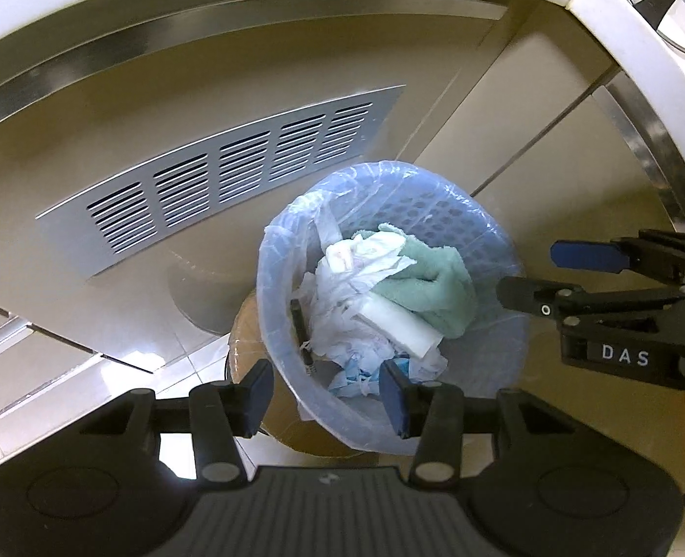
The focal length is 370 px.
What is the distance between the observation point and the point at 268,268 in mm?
253

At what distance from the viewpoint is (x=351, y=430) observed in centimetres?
23.8

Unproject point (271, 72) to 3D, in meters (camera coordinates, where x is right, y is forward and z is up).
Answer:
(-0.031, 0.141, 0.091)

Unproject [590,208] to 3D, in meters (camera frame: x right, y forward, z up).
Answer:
(0.198, 0.238, 0.056)

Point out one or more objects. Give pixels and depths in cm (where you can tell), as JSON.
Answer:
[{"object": "metal vent grille", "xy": [220, 179], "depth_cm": 19.8}, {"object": "blue perforated trash basket", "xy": [440, 214], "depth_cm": 34.2}, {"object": "green cloth", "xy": [436, 282], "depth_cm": 31.6}, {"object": "white cardboard tube", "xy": [396, 329]}, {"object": "dark pen", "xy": [301, 332]}]

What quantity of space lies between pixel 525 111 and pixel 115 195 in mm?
292

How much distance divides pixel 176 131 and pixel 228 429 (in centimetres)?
12.7

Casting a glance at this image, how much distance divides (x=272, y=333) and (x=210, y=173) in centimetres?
11.5

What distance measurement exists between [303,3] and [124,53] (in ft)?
0.223

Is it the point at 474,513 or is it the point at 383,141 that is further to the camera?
the point at 383,141

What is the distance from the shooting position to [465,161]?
325 millimetres

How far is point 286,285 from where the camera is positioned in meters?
0.275

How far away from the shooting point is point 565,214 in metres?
0.262

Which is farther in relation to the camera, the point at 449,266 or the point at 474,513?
the point at 449,266

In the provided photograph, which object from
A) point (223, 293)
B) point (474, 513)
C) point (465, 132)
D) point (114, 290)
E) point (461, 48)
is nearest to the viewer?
point (474, 513)

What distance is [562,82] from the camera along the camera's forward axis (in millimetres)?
205

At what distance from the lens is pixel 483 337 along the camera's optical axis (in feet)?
1.137

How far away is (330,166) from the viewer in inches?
10.69
